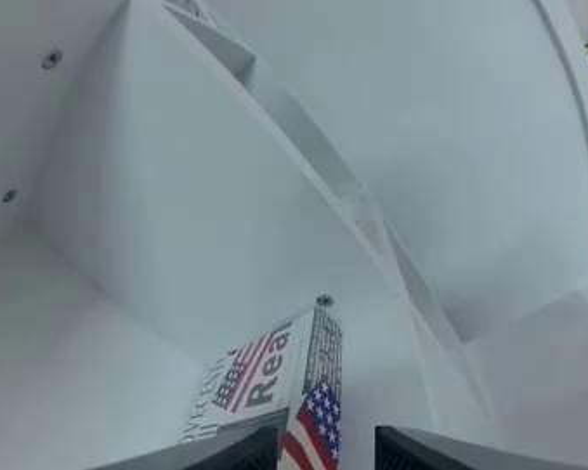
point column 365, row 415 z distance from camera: 13.5 centimetres
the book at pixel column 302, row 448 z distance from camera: 10.9 centimetres
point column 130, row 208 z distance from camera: 20.9 centimetres
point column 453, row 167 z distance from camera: 69.6 centimetres
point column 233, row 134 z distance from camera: 18.0 centimetres
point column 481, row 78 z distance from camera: 61.6 centimetres
